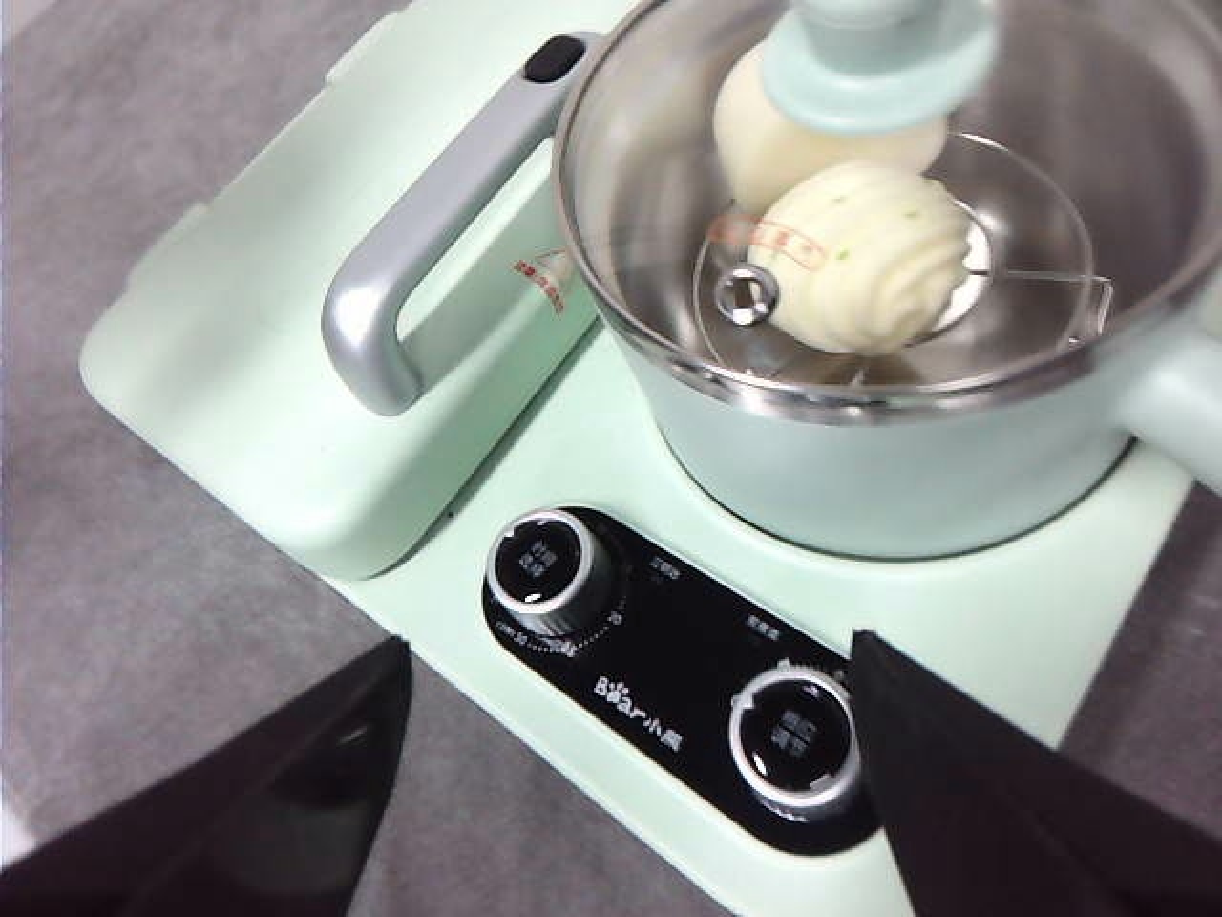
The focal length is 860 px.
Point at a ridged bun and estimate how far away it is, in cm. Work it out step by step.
Pixel: (862, 251)
Opposite edges: (750, 245), (966, 271)
Size in pixels = sqrt((966 - 750)^2 + (271 - 245)^2) = 218 px
Actual size ≈ 5.6 cm
Distance from the camera = focal length * actual size / size in pixels = 860 * 5.6 / 218 = 22.1 cm
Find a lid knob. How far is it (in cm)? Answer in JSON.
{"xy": [869, 58], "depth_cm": 17.6}
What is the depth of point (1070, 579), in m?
0.228
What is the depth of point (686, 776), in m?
0.229
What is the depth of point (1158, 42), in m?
0.203
